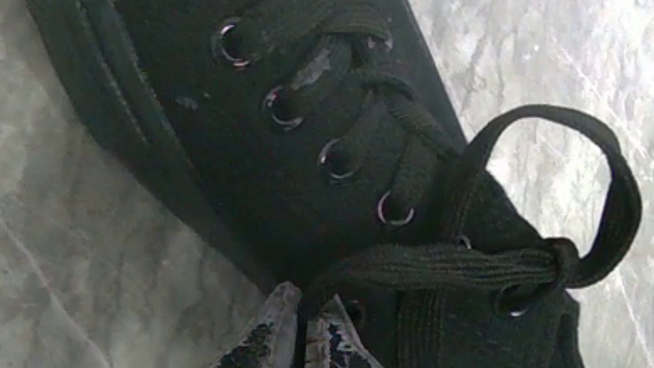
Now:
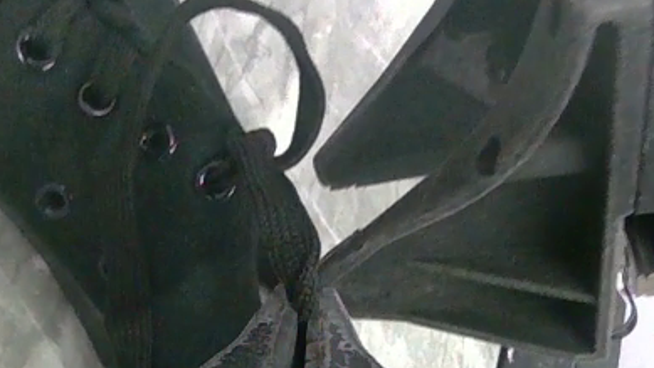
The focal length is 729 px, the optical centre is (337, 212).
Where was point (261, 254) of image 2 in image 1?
out of view
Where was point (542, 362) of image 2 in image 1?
out of view
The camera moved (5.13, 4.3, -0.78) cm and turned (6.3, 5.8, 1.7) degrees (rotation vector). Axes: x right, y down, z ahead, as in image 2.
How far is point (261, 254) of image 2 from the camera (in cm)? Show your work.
Same point in image 1: out of view, so can't triangulate
Estimated depth ≈ 17.3 cm
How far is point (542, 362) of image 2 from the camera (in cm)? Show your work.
Same point in image 1: out of view, so can't triangulate
Estimated depth ≈ 40.1 cm
